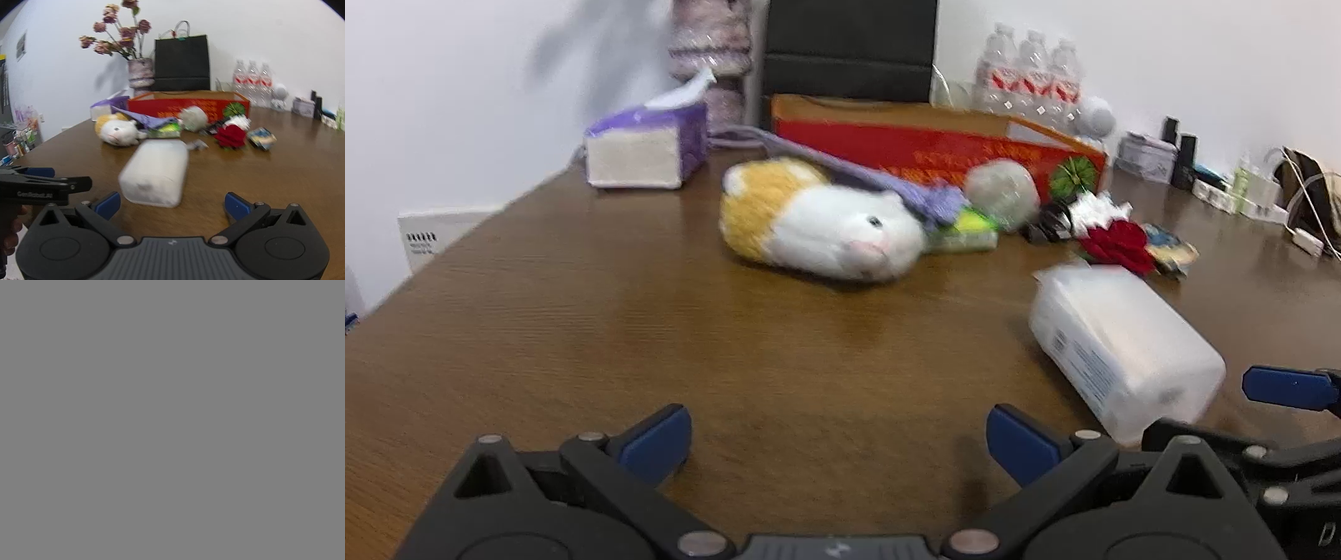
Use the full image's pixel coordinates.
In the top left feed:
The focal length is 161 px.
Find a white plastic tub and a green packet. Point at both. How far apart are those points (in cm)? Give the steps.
White plastic tub: pixel (154, 172), depth: about 15.9 cm
Green packet: pixel (167, 130), depth: about 33.0 cm
Difference in the image plane: about 6.9 cm
Depth difference = 33.0 - 15.9 = 17.1 cm
Total distance = sqrt(difference in the image plane^2 + depth difference^2) = sqrt(6.9^2 + 17.1^2) = 18.4 cm
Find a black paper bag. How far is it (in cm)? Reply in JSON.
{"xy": [182, 62], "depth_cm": 63.0}
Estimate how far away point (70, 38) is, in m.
0.790
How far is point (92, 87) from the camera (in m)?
0.935
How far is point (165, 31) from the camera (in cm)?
65.8
